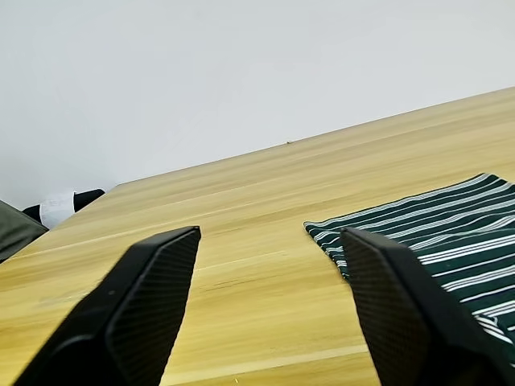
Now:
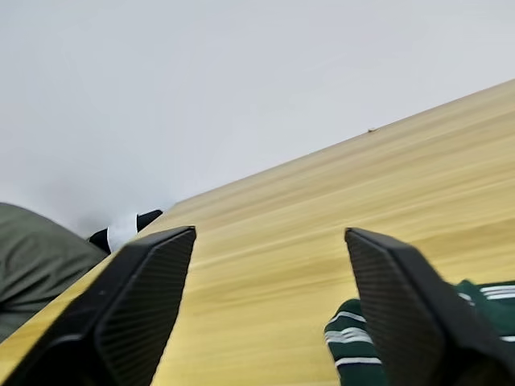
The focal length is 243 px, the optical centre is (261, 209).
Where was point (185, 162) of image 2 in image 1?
[131, 148]
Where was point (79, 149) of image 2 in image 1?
[18, 125]
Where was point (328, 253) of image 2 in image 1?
[239, 215]
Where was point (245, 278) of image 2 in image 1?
hidden
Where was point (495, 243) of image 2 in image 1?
[315, 207]
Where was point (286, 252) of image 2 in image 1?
[214, 215]
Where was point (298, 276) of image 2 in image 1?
[219, 227]
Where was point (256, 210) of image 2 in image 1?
[195, 191]
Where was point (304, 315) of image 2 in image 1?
[220, 243]
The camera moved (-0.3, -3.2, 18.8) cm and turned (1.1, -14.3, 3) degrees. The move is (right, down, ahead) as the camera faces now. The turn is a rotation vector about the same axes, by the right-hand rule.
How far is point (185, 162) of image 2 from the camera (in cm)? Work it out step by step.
Same point in image 1: (131, 148)
Lens distortion: small
Without the rotation = (131, 148) rotated by (-1.1, 14.3, -3) degrees = (199, 163)
Shift in x = 199 - 185 = 14 px
Pixels from centre = 199 - 261 = -62 px
Depth = (focal length · move right - pixels from centre · move ahead) / shift = (243 · (-0.3) - (-62) · 18.8) / 14 = (-72.9 - (-1165.6)) / 14 = 1092.7 / 14 = 78.0 cm
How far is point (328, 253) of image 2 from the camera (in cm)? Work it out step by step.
Same point in image 1: (239, 215)
Lens distortion: small
Without the rotation = (239, 215) rotated by (-1.1, 14.3, -3) degrees = (300, 219)
Shift in y = 219 - 253 = -34 px
Pixels from centre = 219 - 209 = 10 px
Depth = (focal length · move down - pixels from centre · move ahead) / shift = (243 · (-3.2) - 10 · 18.8) / (-34) = (-777.6 - 188) / (-34) = -965.6 / (-34) = 28.4 cm
